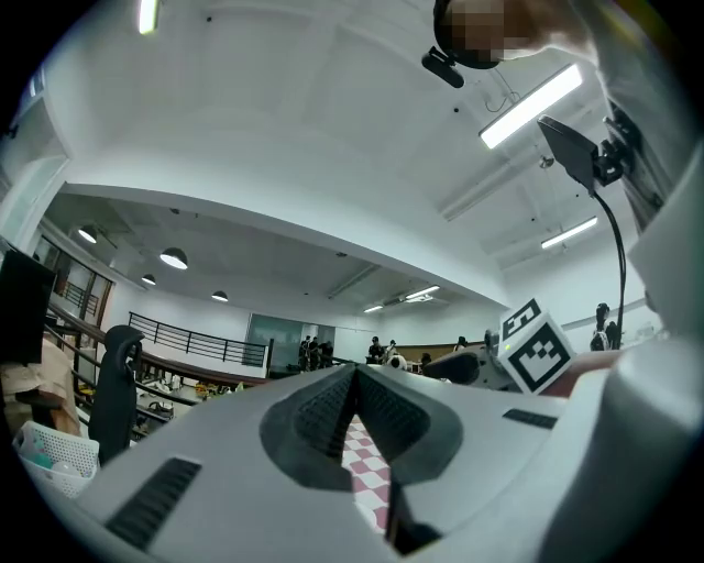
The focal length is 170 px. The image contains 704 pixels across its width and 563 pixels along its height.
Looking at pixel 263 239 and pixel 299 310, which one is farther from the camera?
pixel 299 310

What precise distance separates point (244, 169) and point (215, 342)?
6.40 metres

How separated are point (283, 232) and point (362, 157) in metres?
1.72

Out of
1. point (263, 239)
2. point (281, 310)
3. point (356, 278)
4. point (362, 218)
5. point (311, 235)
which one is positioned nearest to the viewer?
point (311, 235)

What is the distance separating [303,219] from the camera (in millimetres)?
1334

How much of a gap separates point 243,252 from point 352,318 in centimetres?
492.1

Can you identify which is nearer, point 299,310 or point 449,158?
point 449,158

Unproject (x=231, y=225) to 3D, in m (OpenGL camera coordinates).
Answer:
(-2.858, 1.340, -3.319)

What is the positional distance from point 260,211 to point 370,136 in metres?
1.81

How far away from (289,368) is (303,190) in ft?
22.75

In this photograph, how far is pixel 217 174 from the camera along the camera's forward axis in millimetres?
1081

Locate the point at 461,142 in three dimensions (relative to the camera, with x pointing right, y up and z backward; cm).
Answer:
(148.1, 189.9, -159.5)

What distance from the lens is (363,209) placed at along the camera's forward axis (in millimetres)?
1727

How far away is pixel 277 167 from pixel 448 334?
19.622 feet

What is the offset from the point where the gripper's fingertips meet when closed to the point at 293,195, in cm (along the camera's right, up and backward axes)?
(-54.8, 85.5, -126.3)

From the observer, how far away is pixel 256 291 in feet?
19.20

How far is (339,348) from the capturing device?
21.128 feet

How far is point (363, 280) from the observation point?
5.45 m

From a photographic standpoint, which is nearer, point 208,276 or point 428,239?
point 428,239

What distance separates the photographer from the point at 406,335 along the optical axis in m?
6.23

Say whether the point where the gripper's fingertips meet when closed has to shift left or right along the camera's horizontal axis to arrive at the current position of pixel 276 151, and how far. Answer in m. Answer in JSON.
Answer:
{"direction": "left", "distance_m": 0.839}

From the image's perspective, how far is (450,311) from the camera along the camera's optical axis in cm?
505.3

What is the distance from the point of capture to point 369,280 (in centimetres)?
541.5

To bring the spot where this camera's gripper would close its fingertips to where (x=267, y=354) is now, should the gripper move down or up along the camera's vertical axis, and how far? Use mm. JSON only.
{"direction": "down", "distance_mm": 2570}

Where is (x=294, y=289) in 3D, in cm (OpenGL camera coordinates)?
(-232.4, -30.3, -645.3)

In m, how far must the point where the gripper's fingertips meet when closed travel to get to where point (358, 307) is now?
7.39

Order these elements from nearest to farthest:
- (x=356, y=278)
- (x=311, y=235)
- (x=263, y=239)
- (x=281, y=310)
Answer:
(x=311, y=235) → (x=263, y=239) → (x=356, y=278) → (x=281, y=310)
